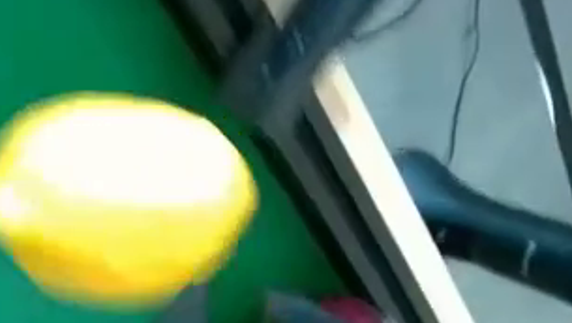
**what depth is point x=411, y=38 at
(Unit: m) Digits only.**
1.484

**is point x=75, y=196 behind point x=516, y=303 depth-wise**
No.

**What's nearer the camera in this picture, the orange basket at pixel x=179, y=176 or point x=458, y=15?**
Can't see any orange basket.

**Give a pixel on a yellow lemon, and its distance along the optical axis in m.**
x=115, y=218, 0.140 m

